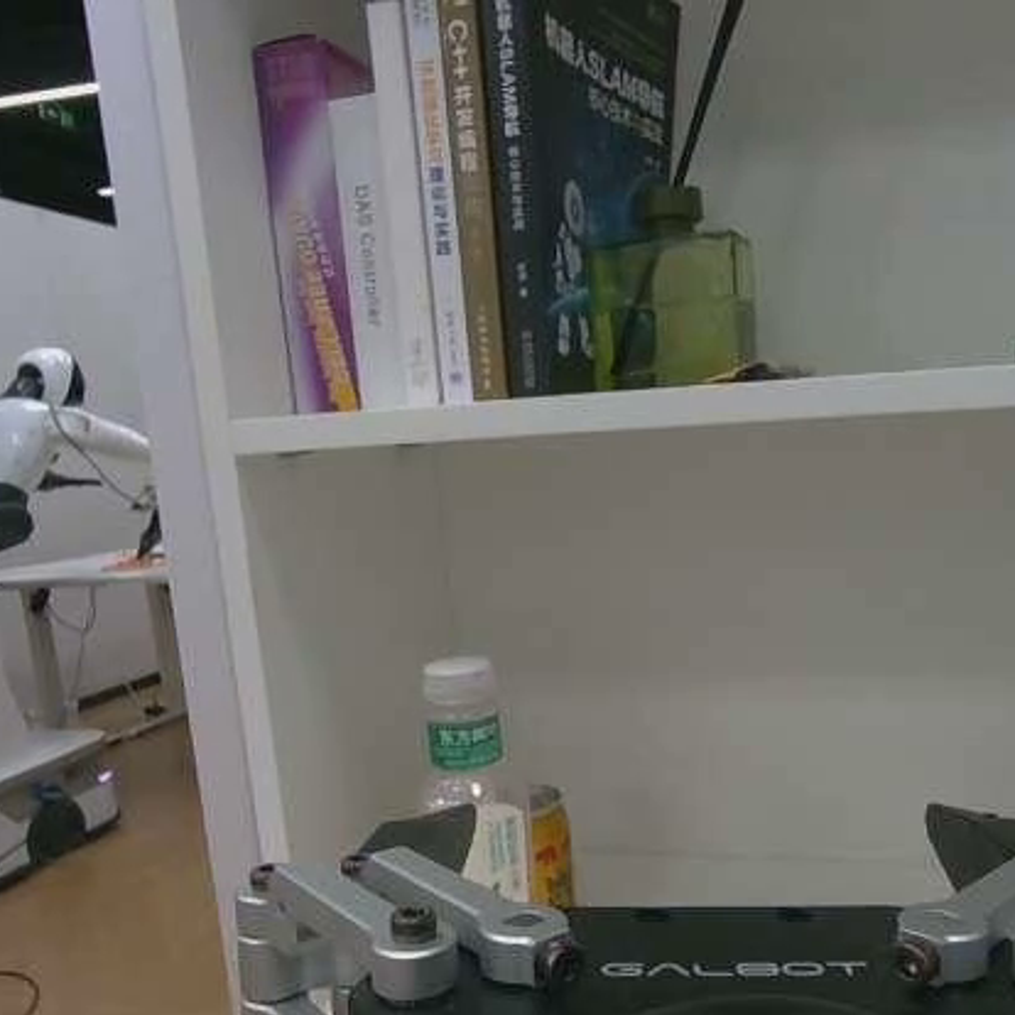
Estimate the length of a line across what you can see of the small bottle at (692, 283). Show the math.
Real size ≈ 9.3 cm
Edge pixels: (592, 290), (751, 279)
Size in the image = √((751 − 592)² + (290 − 279)²) = 159 px
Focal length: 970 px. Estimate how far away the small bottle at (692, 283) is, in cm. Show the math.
Distance from the camera = focal length × real size / size in the image = 970 × 9.3 / 159 = 56.7 cm
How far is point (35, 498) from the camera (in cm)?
390.3
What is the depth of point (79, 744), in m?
2.772
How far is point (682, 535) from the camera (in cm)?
70.9
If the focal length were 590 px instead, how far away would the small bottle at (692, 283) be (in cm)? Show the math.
Distance from the camera = focal length × real size / size in the image = 590 × 9.3 / 159 = 34.5 cm
